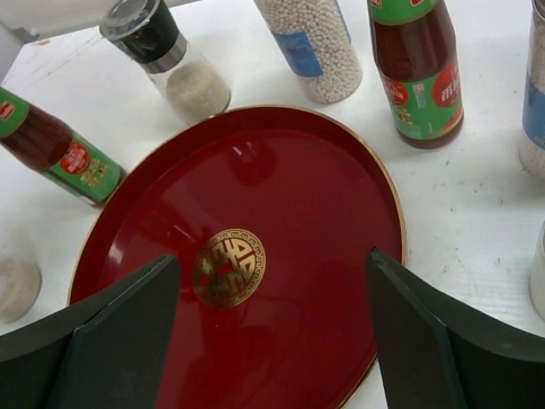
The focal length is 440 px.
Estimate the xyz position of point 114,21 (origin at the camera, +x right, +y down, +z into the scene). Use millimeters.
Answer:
(-136, -156, 381)

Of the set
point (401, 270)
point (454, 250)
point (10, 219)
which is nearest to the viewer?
point (401, 270)

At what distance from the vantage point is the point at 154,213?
0.44 m

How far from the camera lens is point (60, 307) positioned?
1.437 ft

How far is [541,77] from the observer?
229 millimetres

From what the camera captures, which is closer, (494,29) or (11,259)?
(494,29)

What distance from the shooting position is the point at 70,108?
599 millimetres

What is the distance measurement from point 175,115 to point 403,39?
30.4 centimetres

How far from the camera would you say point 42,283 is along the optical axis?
1.525ft

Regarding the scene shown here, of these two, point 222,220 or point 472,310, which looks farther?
point 222,220

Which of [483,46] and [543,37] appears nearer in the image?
[543,37]

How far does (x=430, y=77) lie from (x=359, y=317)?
0.17 m

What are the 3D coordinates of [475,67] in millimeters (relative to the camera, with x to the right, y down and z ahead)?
(172, -116, 367)

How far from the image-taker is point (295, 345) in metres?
0.32

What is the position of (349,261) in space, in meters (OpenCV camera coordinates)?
(0.058, 0.043, 0.331)

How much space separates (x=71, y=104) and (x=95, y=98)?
4.3 cm

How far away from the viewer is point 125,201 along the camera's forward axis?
1.468 feet

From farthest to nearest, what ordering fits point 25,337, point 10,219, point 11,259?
point 10,219 > point 11,259 > point 25,337

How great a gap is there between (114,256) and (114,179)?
0.08 meters

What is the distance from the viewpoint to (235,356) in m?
0.34

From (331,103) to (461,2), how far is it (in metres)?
0.15

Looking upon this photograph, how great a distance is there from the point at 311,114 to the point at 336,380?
21.5cm

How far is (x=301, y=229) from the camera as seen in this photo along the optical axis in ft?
1.19
